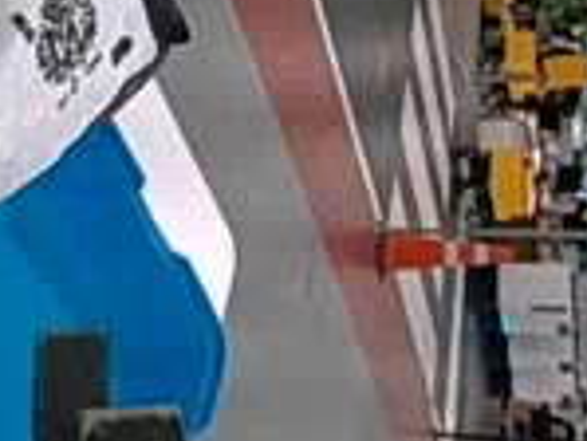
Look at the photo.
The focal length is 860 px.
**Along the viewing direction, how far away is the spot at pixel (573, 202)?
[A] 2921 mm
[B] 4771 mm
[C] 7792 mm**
C

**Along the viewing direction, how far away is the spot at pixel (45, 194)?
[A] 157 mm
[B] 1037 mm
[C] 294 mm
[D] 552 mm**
D

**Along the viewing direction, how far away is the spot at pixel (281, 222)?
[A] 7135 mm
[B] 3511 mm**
B

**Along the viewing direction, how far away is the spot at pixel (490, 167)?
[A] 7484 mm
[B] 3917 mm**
A

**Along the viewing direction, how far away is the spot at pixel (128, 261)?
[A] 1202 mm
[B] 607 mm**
B

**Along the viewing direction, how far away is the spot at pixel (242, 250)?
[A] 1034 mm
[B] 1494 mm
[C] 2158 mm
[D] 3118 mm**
D

